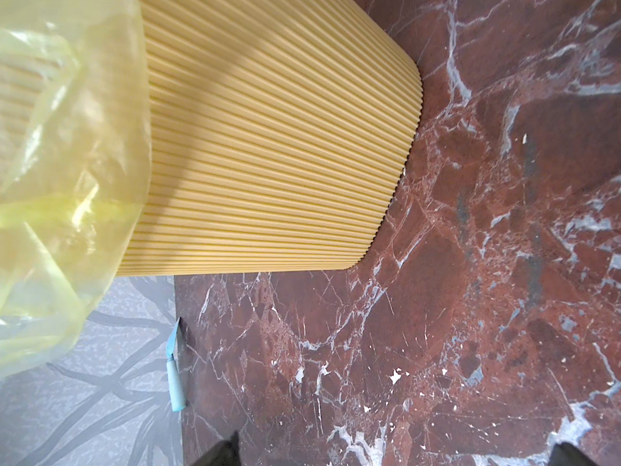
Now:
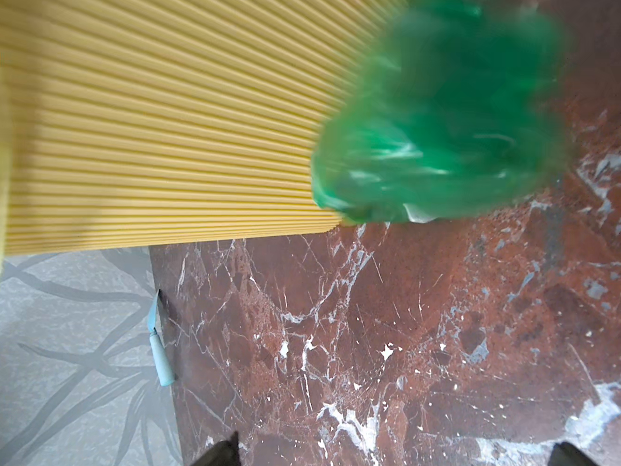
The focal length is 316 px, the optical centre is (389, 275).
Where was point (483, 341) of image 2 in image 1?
[479, 367]
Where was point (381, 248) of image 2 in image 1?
[393, 285]
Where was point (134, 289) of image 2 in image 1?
[155, 316]
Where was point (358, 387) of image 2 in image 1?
[367, 409]
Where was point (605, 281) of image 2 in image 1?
[575, 316]
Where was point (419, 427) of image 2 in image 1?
[422, 447]
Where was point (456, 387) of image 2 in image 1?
[455, 408]
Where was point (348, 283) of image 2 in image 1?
[363, 314]
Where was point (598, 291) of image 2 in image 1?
[569, 325]
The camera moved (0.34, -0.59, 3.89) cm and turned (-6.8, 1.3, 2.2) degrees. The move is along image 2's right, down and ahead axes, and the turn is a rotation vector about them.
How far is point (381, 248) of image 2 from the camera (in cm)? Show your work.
In image 1: (393, 285)
Lens distortion: small
With the camera's turn undone = (393, 285) rotated by (6.8, -1.3, -2.2) degrees = (385, 247)
Shift in x = 385 - 381 = 4 px, too small to triangulate
Depth ~ 23.6 cm
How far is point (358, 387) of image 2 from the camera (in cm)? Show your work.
In image 1: (367, 409)
Lens distortion: small, but non-square pixels can throw off triangulation
Depth ~ 26.7 cm
